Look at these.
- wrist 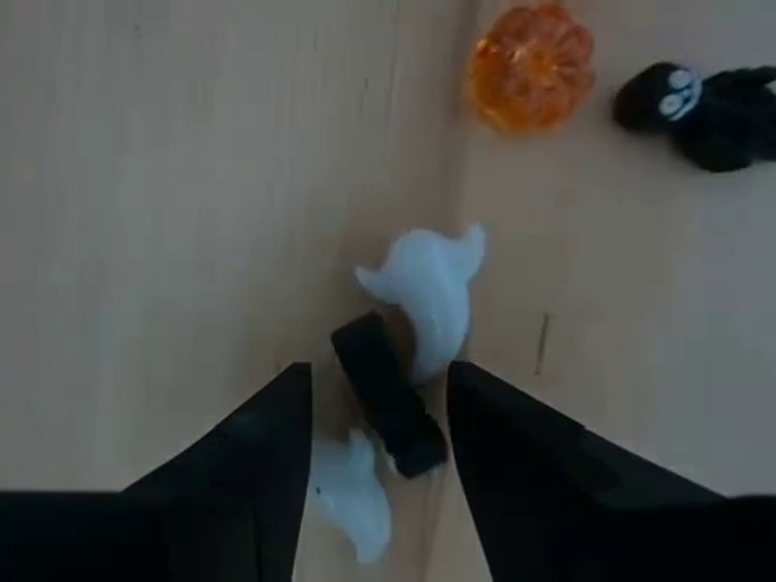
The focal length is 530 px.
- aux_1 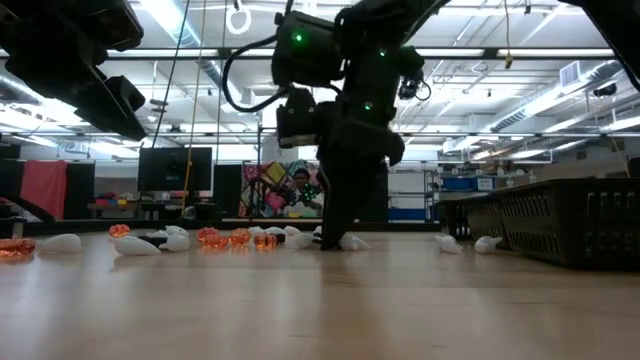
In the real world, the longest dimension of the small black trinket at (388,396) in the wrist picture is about 1.3 in.
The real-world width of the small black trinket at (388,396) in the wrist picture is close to 0.4 in.
